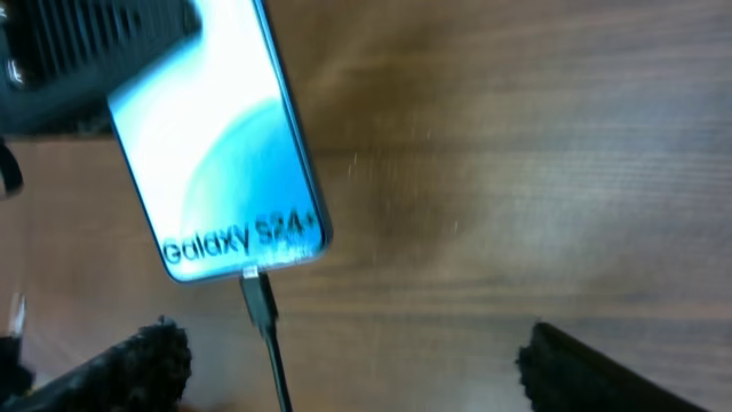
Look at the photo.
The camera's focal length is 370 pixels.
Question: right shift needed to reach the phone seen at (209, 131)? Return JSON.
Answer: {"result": false}

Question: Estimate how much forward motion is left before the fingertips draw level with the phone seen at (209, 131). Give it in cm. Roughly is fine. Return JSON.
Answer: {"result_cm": 6}

